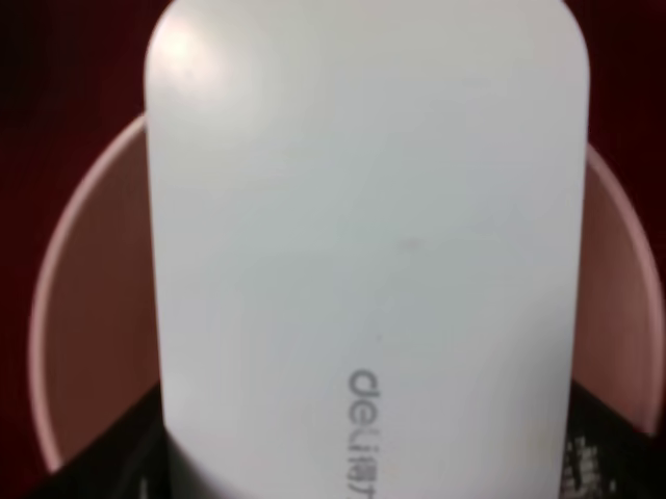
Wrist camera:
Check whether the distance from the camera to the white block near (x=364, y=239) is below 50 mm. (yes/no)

no

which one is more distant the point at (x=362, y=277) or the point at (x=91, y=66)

the point at (x=91, y=66)

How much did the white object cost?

I can't tell its price from the photo.

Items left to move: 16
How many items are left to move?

There are 16 items left to move.

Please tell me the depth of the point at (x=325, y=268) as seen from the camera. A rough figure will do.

86 mm

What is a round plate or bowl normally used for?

holding food

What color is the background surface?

dark red

